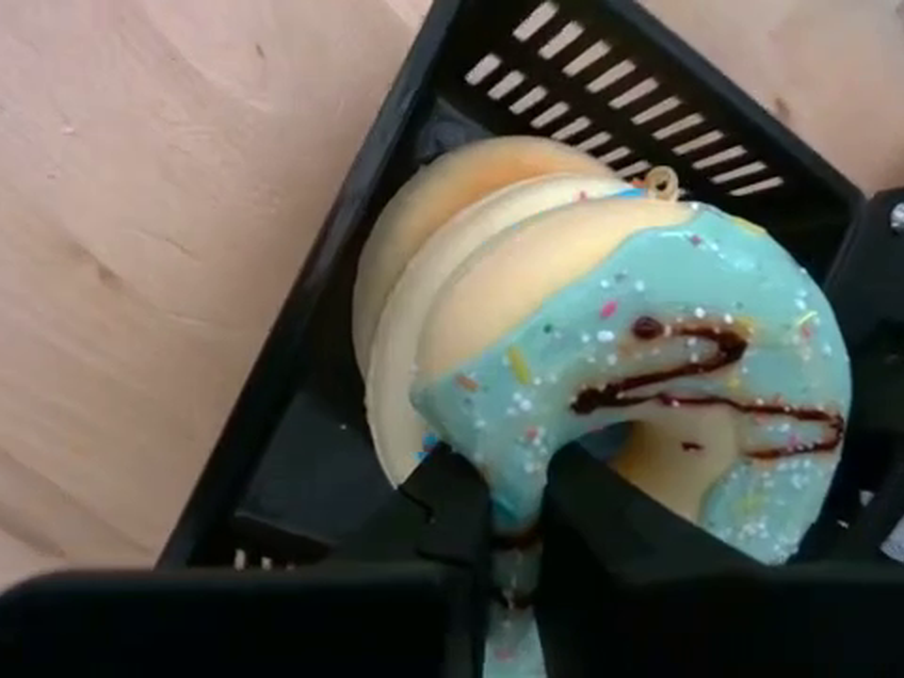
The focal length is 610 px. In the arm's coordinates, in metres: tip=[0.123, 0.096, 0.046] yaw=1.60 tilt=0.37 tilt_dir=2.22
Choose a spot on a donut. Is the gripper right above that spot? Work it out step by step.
Donut: at (500, 161)
Spot straight below the gripper: (418, 368)
Offset right in the image ≈ 0.010 m
Offset up in the image ≈ 0.052 m
Image right, in the arm's axes = (cos(yaw), sin(yaw)) = (cos(1.60), sin(1.60)) = (-0.029, 1.000)
Image up, in the arm's axes = (-sin(yaw), cos(yaw)) = (-1.000, -0.029)
Move = offset right × image right + offset up × image up = 0.010 × (-0.029, 1.000) + 0.052 × (-1.000, -0.029) = (-0.052, 0.008) m
New position = tip + move = (0.123, 0.096) + (-0.052, 0.008) = (0.071, 0.104) m
Distance to move = √((-0.052)² + 0.008²) = 0.053 m
Lined up (within 0.02 m)? 0.053 ≥ 0.02, so no
